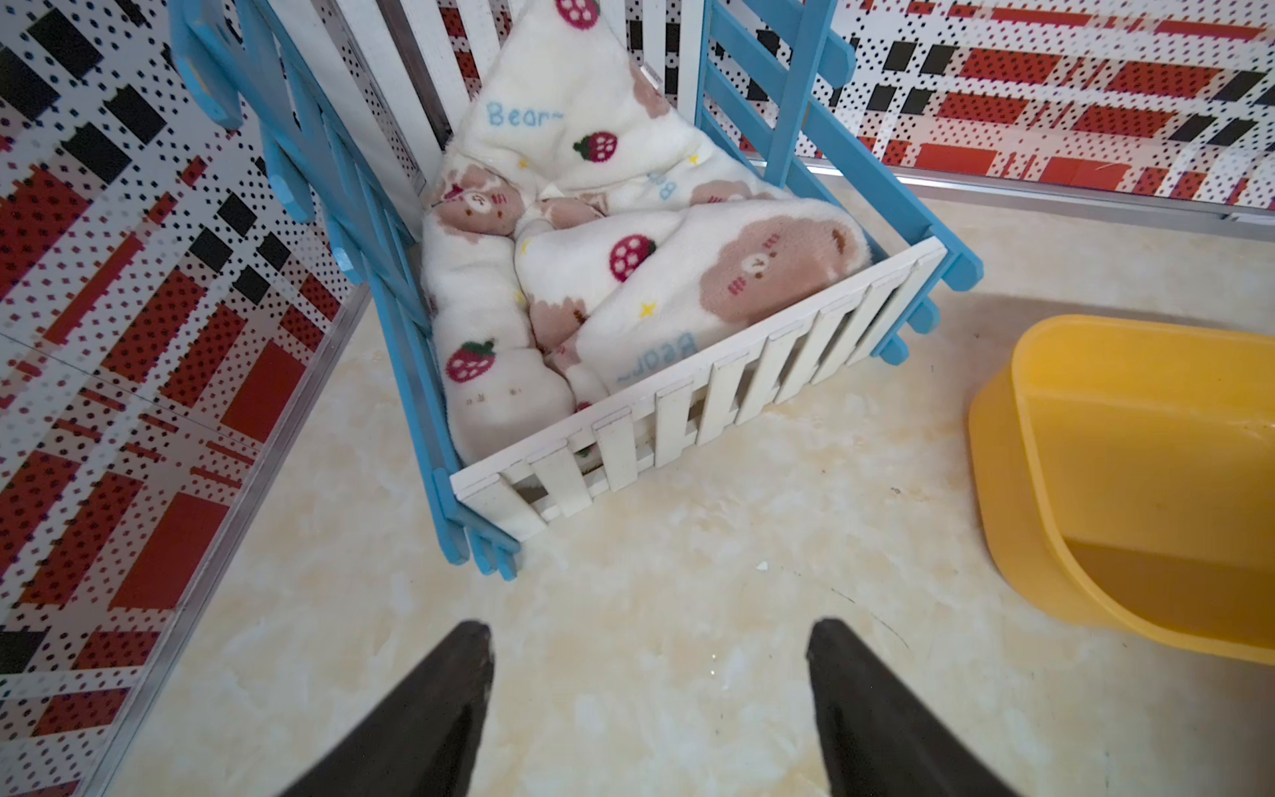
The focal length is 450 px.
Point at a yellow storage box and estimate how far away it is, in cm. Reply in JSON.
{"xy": [1122, 424], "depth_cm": 29.7}
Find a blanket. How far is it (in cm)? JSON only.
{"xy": [608, 244], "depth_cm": 28.1}
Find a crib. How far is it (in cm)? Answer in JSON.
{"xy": [498, 499], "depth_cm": 20.8}
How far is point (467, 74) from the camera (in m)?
0.313
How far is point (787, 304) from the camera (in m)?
0.238
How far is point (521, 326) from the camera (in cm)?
30.4
